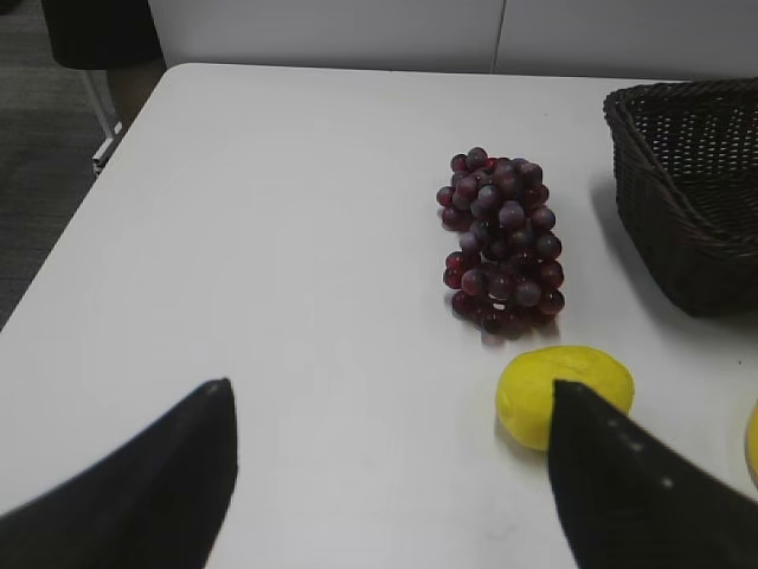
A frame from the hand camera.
Where's the lemon at [530, 394] relative to the claw, left or right? -> right
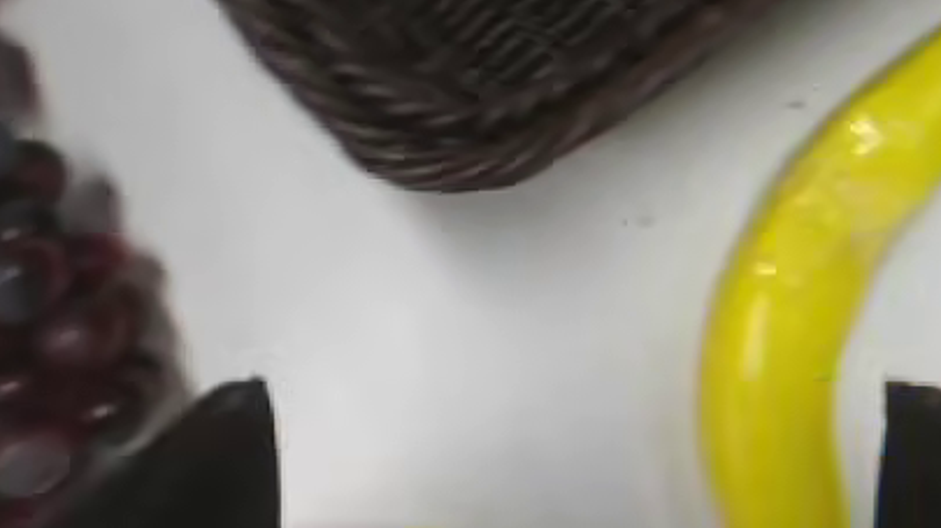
Where's the banana at [844, 268] relative to the claw, left or right? -> right
